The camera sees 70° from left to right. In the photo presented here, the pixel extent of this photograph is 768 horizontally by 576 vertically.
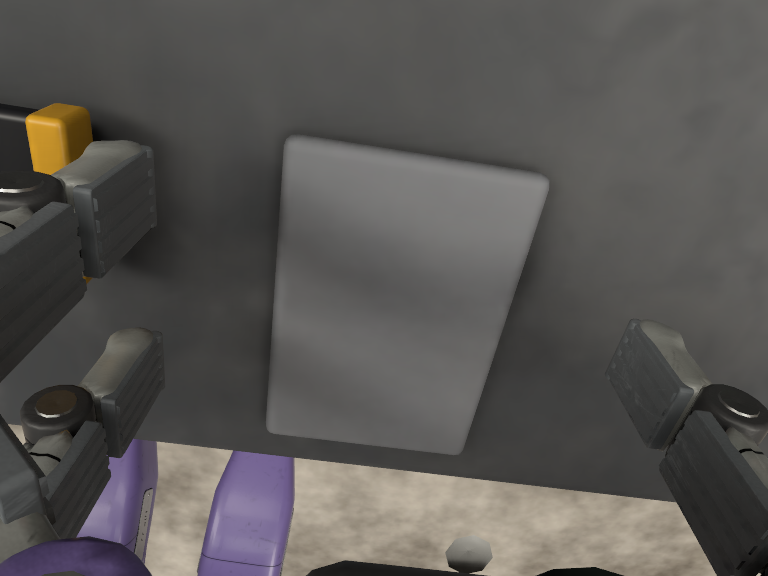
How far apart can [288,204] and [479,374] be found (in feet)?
0.299

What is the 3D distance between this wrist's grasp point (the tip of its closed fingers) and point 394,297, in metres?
0.029

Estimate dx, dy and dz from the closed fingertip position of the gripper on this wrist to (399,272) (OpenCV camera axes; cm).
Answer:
(0.2, -1.2, 2.4)

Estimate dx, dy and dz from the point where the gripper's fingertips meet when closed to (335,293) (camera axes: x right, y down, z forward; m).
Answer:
(-0.019, -0.005, 0.028)

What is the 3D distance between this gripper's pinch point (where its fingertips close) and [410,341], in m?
0.040

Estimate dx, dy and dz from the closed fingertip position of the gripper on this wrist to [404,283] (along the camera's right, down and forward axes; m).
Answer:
(0.004, -0.009, 0.026)

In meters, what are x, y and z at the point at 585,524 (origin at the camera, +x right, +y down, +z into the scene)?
(0.620, 0.728, 1.699)

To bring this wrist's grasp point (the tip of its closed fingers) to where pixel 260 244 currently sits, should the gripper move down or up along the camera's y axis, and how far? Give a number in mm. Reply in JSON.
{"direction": "up", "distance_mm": 21}

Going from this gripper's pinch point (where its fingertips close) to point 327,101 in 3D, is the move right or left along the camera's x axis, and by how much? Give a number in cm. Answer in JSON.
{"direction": "left", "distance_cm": 1.9}

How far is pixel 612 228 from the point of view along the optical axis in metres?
0.178

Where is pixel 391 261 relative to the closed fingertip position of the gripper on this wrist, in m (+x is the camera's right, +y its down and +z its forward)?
(-0.001, -0.016, 0.022)

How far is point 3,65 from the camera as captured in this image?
0.154 m

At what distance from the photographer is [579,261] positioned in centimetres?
18.4

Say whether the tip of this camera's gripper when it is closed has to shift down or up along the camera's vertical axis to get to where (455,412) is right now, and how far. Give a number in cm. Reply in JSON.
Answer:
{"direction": "down", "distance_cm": 4.0}

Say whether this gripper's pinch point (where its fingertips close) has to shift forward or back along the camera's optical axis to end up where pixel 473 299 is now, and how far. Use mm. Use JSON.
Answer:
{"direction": "forward", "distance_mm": 29}

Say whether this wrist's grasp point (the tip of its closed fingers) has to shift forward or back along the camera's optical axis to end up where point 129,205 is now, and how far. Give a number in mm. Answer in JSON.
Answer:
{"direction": "back", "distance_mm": 33}

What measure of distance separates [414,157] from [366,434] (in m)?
0.111

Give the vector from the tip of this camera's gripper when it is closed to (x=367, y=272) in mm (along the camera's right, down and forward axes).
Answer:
(-8, -12, 24)

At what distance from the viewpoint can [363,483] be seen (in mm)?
1611

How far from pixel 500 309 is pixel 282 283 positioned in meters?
0.073
